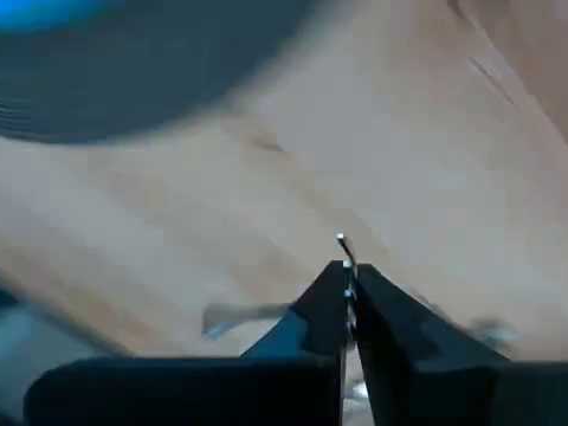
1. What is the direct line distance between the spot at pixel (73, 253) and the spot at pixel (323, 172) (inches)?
7.6in
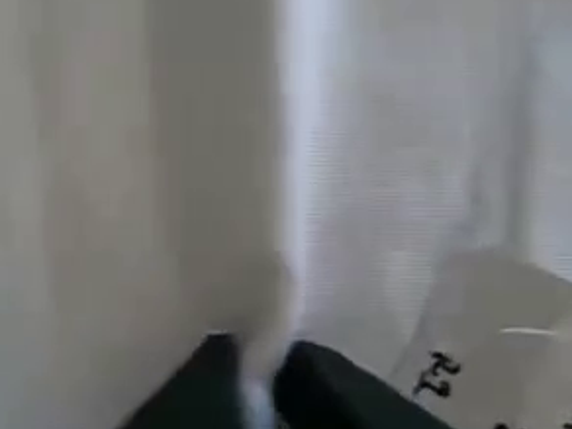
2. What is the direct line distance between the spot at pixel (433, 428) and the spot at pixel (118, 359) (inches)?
2.6in
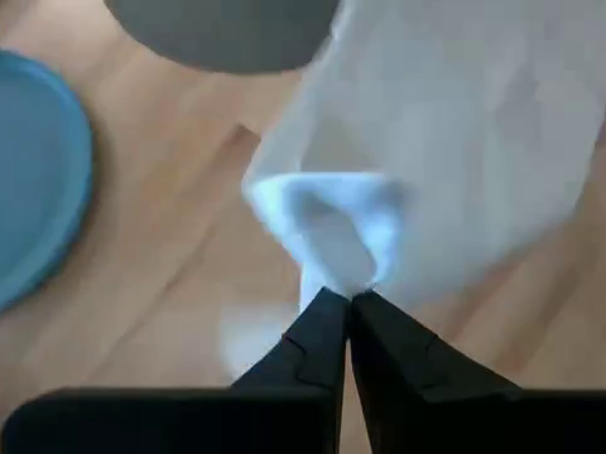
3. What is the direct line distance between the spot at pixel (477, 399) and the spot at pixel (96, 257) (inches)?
14.6in
